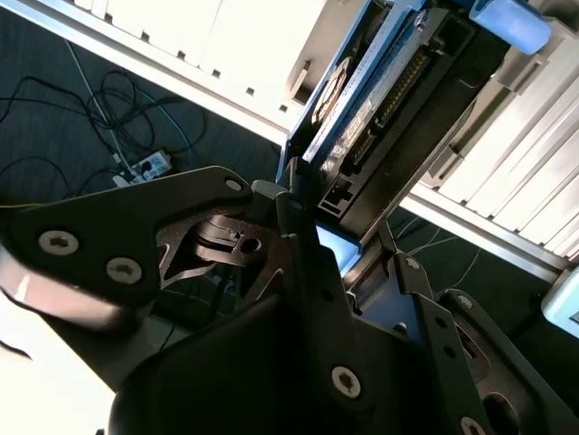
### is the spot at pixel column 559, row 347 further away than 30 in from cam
yes

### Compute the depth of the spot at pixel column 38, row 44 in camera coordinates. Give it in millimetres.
approximately 1221 mm

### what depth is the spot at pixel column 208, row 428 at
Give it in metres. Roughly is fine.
approximately 0.06 m

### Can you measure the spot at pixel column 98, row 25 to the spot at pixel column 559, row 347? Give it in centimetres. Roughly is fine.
approximately 203 cm

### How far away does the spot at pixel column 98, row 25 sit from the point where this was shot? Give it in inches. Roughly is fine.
approximately 15 in

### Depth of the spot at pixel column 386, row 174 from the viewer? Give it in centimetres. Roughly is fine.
approximately 13 cm

